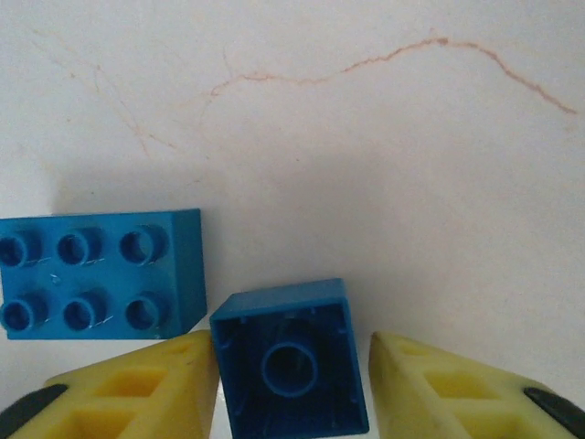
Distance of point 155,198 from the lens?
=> 4.1 inches
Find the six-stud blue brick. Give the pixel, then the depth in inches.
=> 95,274, 3.5 inches
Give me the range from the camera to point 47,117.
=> 4.2 inches
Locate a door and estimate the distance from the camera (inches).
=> not found
